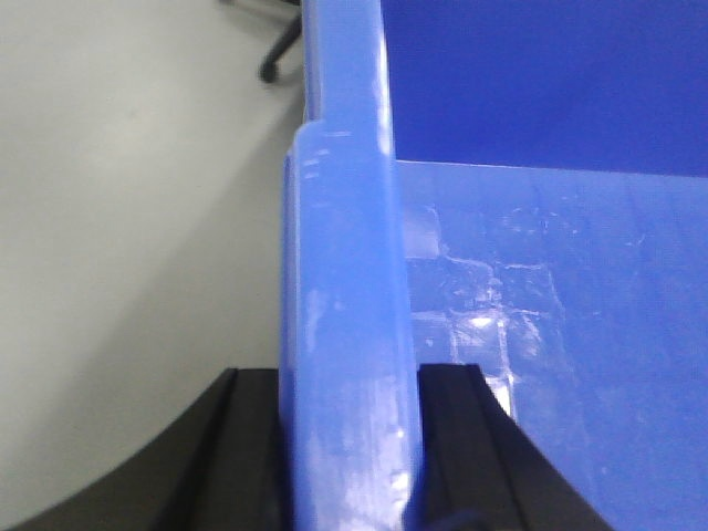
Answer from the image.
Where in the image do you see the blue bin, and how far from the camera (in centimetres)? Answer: [344, 278], 11.3 centimetres
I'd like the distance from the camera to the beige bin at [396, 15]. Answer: I don't see any beige bin in this image.
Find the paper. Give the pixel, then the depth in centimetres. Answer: No paper in view, so I can't say.
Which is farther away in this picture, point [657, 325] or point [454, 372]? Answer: I think point [657, 325].
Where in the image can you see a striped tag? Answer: I can't find the striped tag in this picture.
